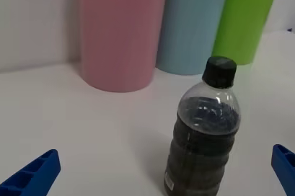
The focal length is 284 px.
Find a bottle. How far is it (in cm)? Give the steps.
Position in the image: (202, 135)
Edge pixels: (174, 127), (234, 139)
Size in pixels = √((234 - 174)² + (139 - 127)²) = 61 px
True size ≈ 6.5 cm
Depth = focal length × true size / size in pixels = 284 × 6.5 / 61 = 30.3 cm
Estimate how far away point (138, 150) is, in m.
0.417
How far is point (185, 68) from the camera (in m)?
0.633
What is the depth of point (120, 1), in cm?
45.5
